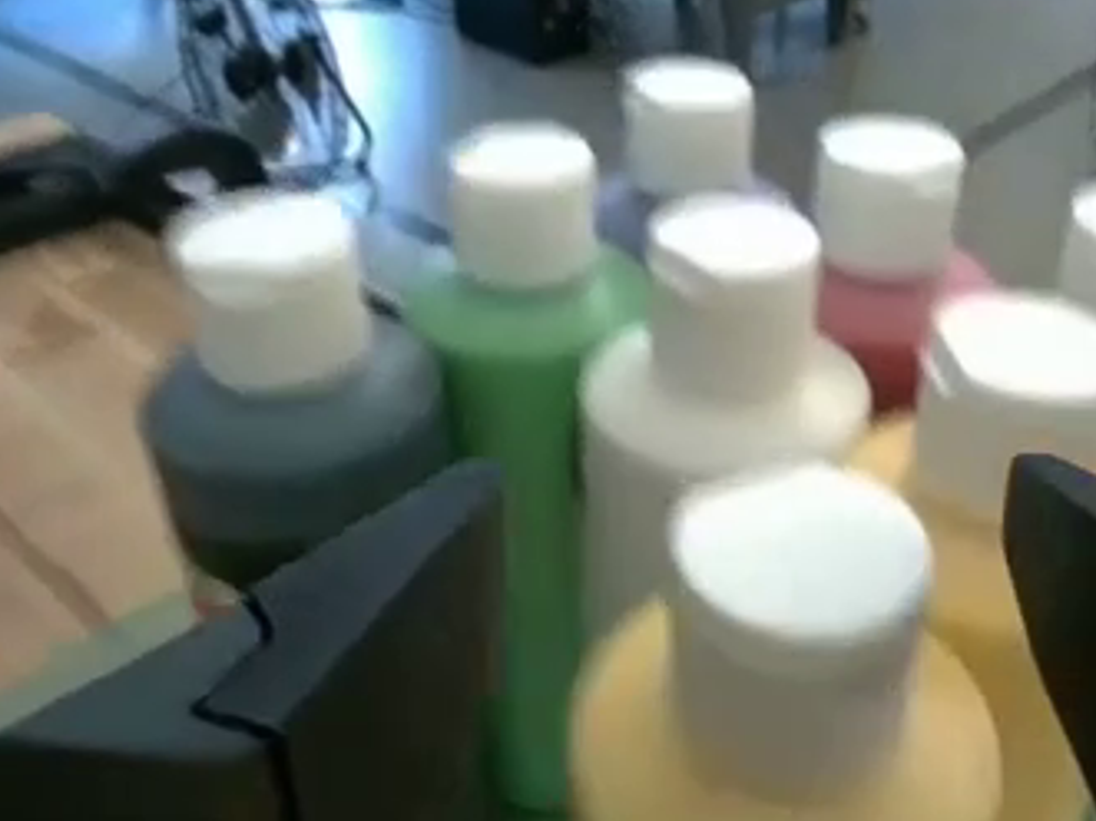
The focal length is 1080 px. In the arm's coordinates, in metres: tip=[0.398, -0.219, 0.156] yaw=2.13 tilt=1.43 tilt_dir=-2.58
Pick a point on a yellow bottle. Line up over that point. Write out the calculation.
Yellow bottle: pixel (783, 703)
Where the gripper would land: (782, 537)
Offset right in the picture ≈ 0.000 m
Offset up in the picture ≈ -0.012 m
Picture right, in the arm's axes = (cos(yaw), sin(yaw)) = (cos(2.13), sin(2.13)) = (-0.531, 0.848)
Picture up, in the arm's axes = (-sin(yaw), cos(yaw)) = (-0.848, -0.531)
Move = offset right × picture right + offset up × picture up = 0.000 × (-0.531, 0.848) + (-0.012) × (-0.848, -0.531) = (0.010, 0.006) m
New position = tip + move = (0.398, -0.219) + (0.010, 0.006) = (0.408, -0.213) m
Distance to move = √(0.010² + 0.006²) = 0.012 m
Lined up to begin with (within 0.02 m)? 0.012 < 0.02, so yes
